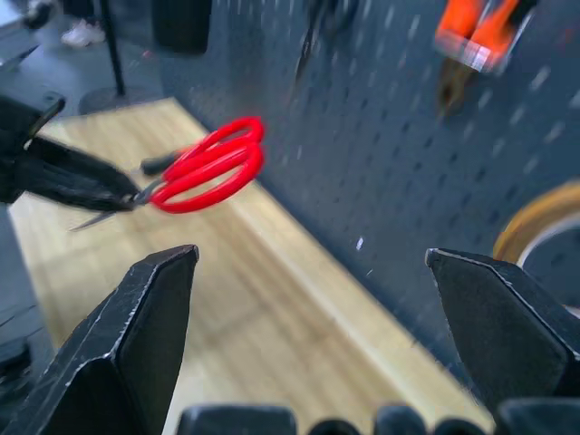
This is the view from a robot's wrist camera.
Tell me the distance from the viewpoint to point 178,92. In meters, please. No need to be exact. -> About 0.65 m.
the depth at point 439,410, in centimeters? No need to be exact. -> About 31 cm.
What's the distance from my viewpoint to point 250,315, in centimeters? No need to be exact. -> About 35 cm.
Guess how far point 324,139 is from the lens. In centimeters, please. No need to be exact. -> About 37 cm.
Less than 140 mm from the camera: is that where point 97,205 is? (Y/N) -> N.
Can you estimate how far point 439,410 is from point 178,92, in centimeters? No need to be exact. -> About 62 cm.
